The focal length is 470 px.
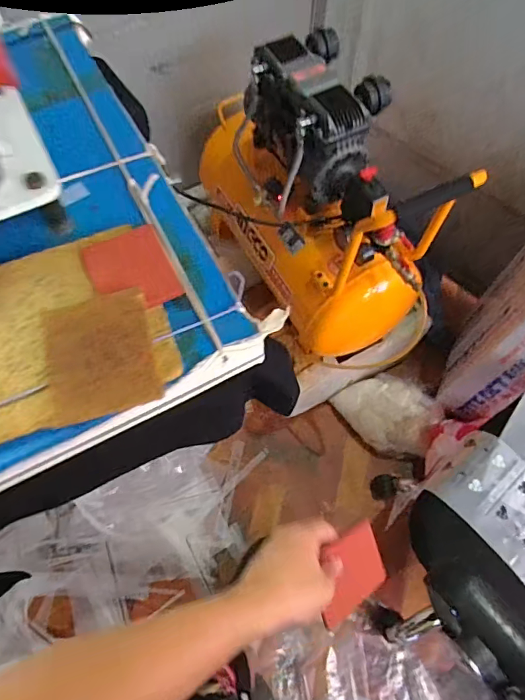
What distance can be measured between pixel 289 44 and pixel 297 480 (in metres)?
1.108

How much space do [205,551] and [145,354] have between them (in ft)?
3.412

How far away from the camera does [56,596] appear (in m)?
1.241

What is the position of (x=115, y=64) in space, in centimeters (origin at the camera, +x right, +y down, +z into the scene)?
(-34.0, -66.0, 108.1)

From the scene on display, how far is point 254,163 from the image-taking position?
3.584 ft

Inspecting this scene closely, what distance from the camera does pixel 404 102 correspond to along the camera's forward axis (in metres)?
1.328

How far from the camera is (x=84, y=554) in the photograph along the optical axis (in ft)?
4.182

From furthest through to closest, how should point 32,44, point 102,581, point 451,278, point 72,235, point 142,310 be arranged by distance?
point 451,278
point 102,581
point 32,44
point 72,235
point 142,310

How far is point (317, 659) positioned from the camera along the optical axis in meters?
1.182

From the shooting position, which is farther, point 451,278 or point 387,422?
point 451,278

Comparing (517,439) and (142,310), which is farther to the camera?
(517,439)

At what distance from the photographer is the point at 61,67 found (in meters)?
0.633

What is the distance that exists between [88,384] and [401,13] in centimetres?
123.3

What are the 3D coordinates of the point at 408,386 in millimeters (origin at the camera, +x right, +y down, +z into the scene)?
(433, 107, 1382)

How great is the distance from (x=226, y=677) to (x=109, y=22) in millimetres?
1244

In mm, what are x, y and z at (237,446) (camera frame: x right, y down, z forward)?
(-75, 292, 1410)

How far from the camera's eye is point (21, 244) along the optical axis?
1.663 ft

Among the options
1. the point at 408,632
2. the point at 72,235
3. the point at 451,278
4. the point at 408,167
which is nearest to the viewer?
the point at 72,235

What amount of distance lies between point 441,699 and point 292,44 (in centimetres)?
155.5

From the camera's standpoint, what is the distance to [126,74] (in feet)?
3.623

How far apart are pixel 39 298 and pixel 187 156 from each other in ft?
3.731

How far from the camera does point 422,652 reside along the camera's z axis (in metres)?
1.218
